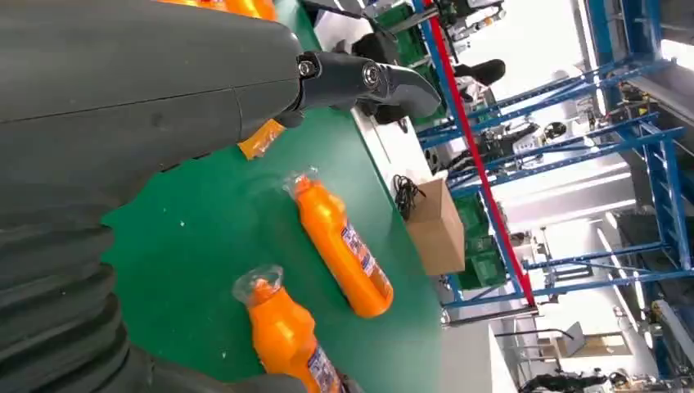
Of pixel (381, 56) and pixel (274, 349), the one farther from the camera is pixel (381, 56).
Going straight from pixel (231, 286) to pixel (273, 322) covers 3 inches.
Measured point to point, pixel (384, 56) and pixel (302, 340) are 30 inches apart.
